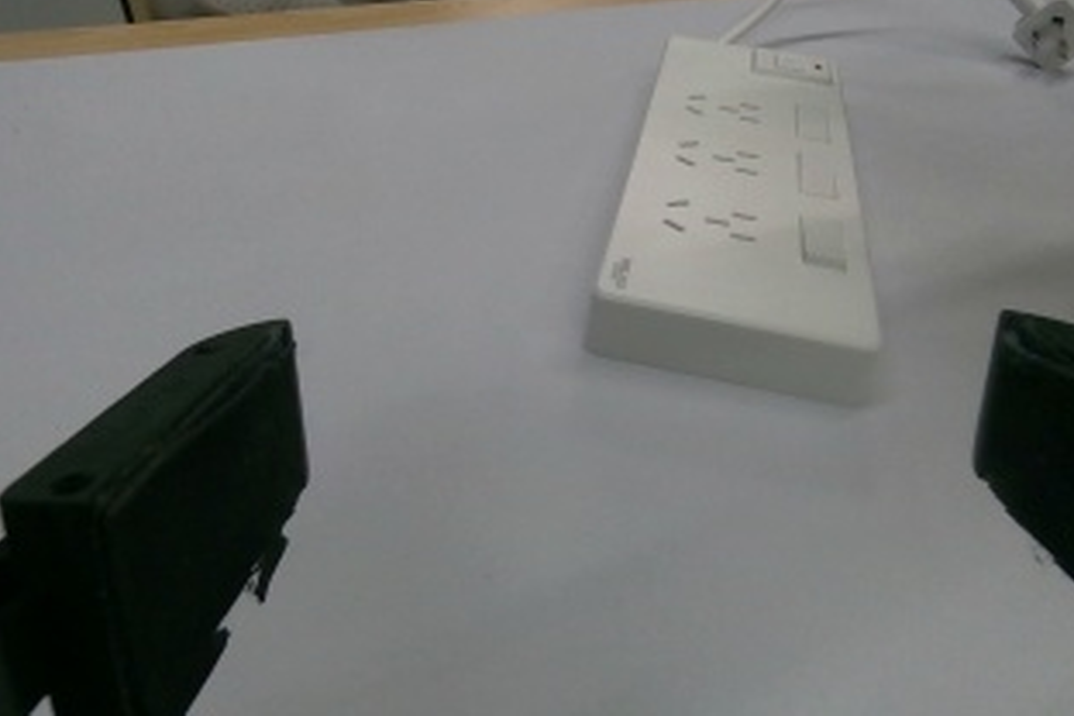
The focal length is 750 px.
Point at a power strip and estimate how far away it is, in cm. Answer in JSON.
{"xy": [734, 290], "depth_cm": 23.0}
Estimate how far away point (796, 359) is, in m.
0.223
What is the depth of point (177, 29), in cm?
45.3
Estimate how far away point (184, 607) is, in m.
0.063
